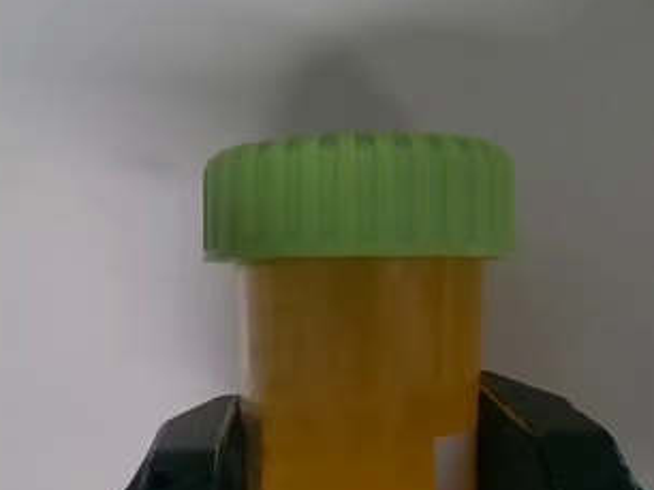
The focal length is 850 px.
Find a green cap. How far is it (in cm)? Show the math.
Pixel: (325, 195)
Edge pixels: (206, 198), (511, 193)
Size in the image = √((511 − 206)² + (198 − 193)²) = 305 px
True size ≈ 3.0 cm
Distance from the camera = focal length × true size / size in the image = 850 × 3.0 / 305 = 8.4 cm
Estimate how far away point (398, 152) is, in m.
0.077
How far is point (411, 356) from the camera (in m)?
0.082
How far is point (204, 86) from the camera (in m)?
0.114
